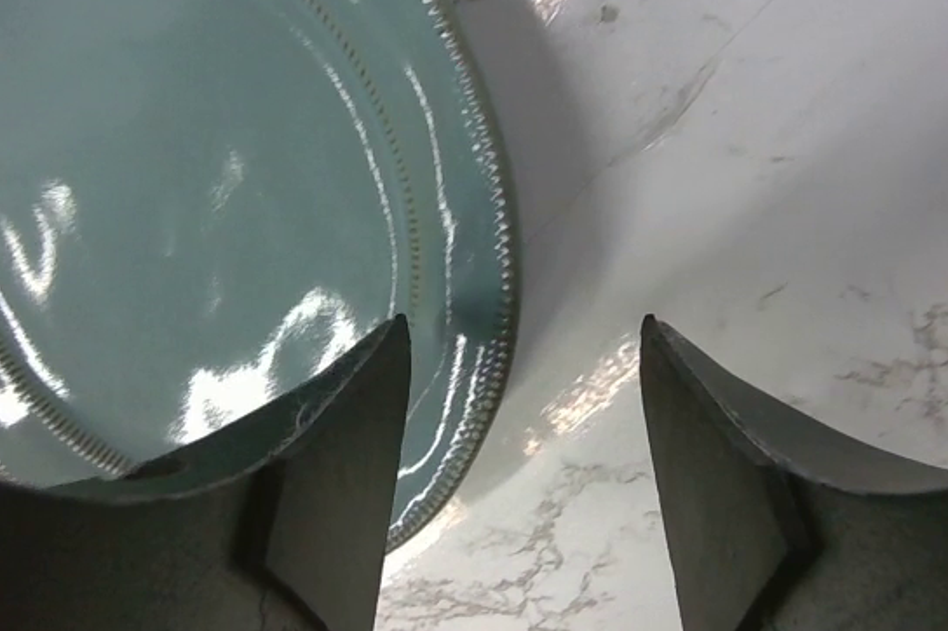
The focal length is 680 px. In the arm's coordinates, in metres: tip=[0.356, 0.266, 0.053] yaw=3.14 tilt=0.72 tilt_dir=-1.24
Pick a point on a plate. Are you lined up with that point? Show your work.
Plate: pixel (241, 150)
Going straight down, the gripper lands at: (567, 292)
Offset right in the image ≈ -0.088 m
Offset up in the image ≈ 0.039 m
Image right, in the arm's axes = (cos(yaw), sin(yaw)) = (cos(3.14), sin(3.14)) = (-1.000, 0.002)
Image up, in the arm's axes = (-sin(yaw), cos(yaw)) = (-0.002, -1.000)
Move = offset right · image right + offset up · image up = -0.088 · (-1.000, 0.002) + 0.039 · (-0.002, -1.000) = (0.088, -0.039) m
Target = tip + move = (0.356, 0.266) + (0.088, -0.039) = (0.444, 0.227) m
Distance to move = √(0.088² + (-0.039)²) = 0.096 m
Lined up (within 0.02 m)? 0.096 ≥ 0.02, so no
